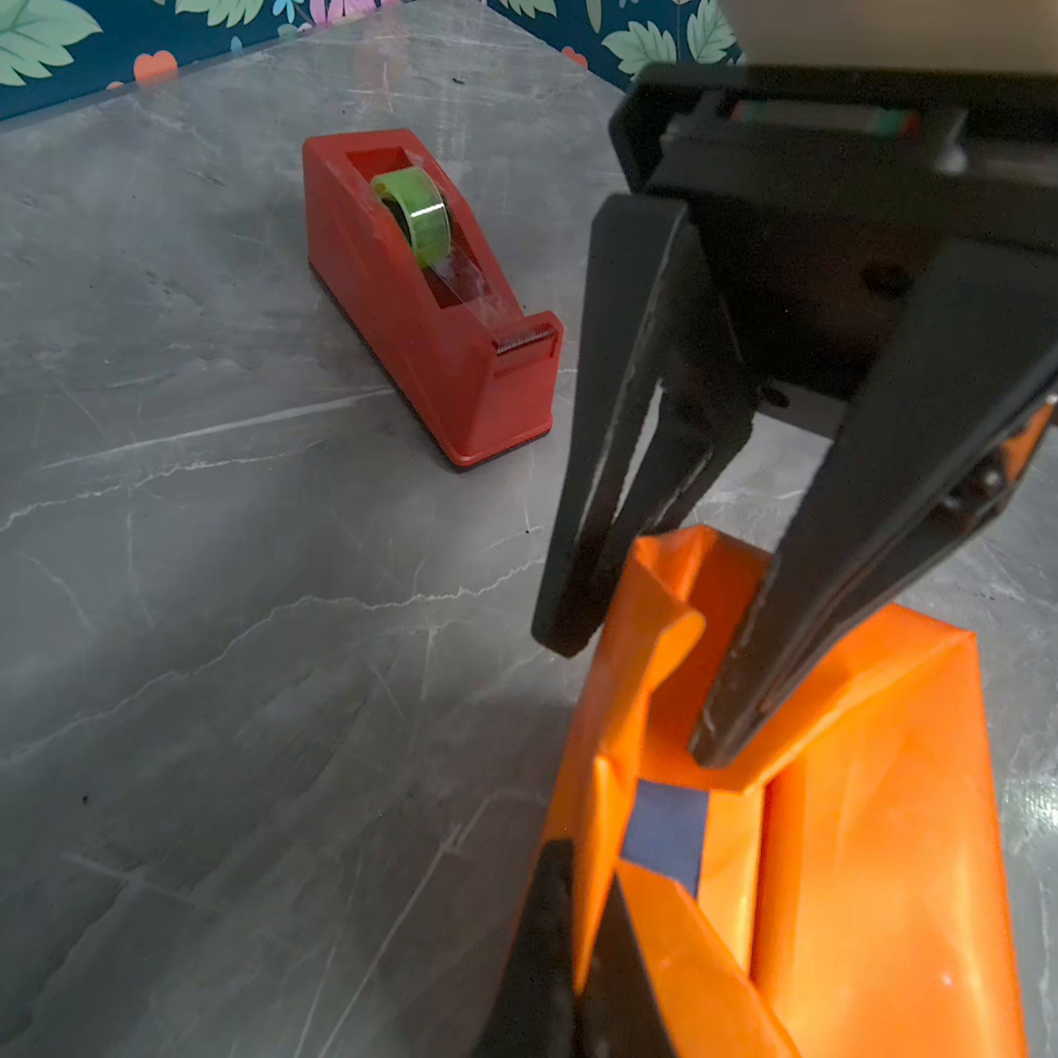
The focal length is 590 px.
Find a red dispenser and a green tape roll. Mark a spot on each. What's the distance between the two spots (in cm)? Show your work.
Red dispenser: at (426, 302), depth ≈ 26.5 cm
Green tape roll: at (415, 214), depth ≈ 26.5 cm
Offset across the image ≈ 3.8 cm
Depth offset = 26.5 − 26.5 = 0.0 cm
Total distance = √(offset across the image² + depth offset²) = √(3.8² + 0.0²) = 3.8 cm
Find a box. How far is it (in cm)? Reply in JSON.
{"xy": [668, 836], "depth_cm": 10.4}
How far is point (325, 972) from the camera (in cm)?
18.5
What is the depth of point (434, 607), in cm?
25.4
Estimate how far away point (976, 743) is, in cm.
12.4
